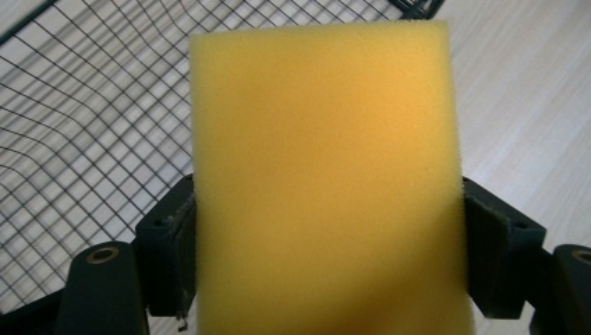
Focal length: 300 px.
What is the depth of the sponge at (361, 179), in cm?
7.6
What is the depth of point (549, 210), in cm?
21.2
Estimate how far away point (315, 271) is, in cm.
7.2
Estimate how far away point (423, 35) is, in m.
0.072
